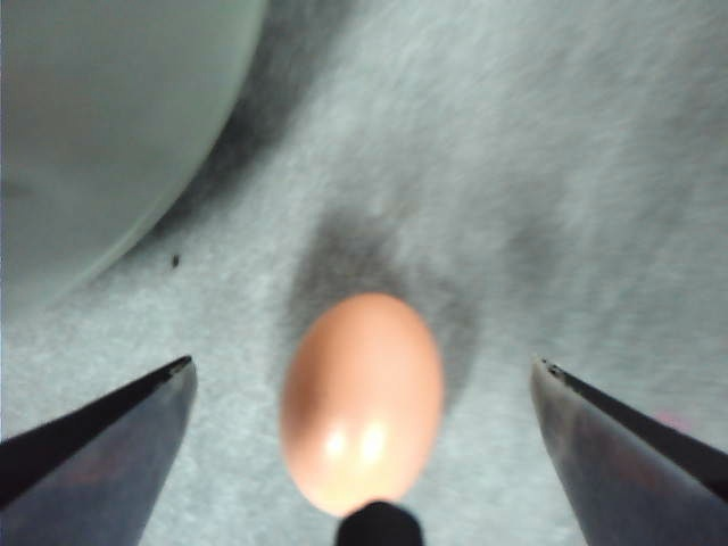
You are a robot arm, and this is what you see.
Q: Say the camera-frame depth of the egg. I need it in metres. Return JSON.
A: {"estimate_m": 0.125}
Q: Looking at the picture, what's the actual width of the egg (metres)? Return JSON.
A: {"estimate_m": 0.042}
